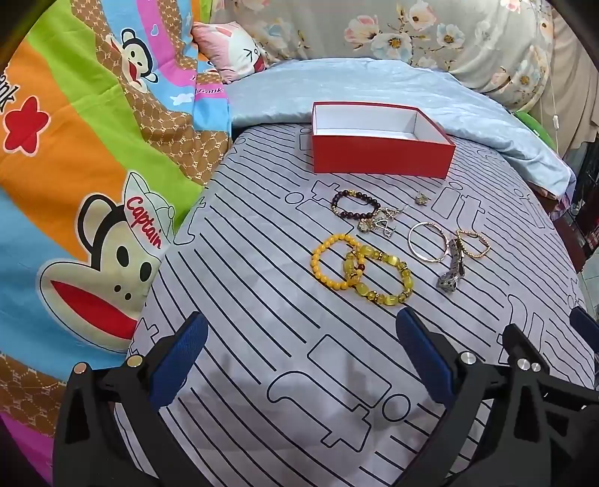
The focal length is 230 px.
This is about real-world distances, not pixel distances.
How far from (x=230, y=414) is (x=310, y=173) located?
0.330 metres

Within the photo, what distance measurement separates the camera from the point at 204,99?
0.486 metres

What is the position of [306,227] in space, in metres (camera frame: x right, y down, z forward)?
(0.008, -0.019, 0.276)

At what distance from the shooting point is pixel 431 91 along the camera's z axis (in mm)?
625

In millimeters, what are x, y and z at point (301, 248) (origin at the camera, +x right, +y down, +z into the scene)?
(2, 5, 259)

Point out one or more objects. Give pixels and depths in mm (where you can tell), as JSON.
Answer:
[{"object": "dark bead bracelet", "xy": [354, 204]}, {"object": "gold bangle", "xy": [427, 241]}, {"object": "gold chain bracelet", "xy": [471, 244]}, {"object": "colourful cartoon blanket", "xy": [75, 187]}, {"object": "light blue quilt", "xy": [374, 89], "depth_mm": 563}, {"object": "silver chain", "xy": [451, 270]}]

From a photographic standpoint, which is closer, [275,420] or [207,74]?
[275,420]

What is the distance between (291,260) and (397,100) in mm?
552

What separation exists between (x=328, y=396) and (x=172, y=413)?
147 mm

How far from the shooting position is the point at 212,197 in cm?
32.6

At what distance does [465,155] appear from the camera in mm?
372

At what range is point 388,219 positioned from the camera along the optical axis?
0.907 feet

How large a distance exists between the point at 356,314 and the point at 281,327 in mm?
71

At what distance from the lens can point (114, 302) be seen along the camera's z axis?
191mm

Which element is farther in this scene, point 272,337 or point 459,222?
point 459,222

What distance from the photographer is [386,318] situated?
7.84 inches

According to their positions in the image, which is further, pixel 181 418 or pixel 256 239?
pixel 256 239

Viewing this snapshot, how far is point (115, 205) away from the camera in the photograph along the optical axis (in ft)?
0.672
